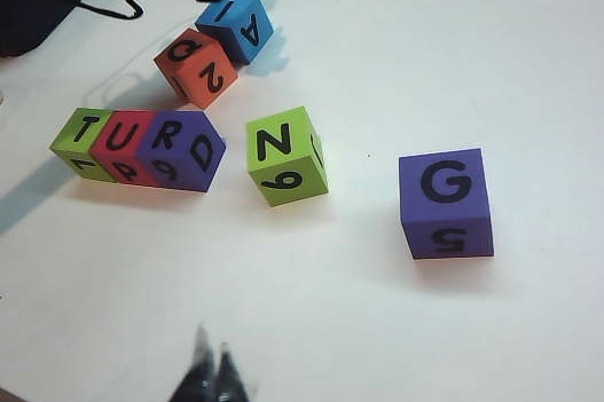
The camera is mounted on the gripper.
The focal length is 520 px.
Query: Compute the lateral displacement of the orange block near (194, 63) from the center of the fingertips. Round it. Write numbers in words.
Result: left seven centimetres
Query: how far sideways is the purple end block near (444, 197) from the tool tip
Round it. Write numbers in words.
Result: right eleven centimetres
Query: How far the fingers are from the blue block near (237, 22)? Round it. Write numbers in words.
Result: forty-five centimetres
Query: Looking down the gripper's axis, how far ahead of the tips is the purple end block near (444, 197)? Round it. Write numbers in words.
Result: twenty centimetres
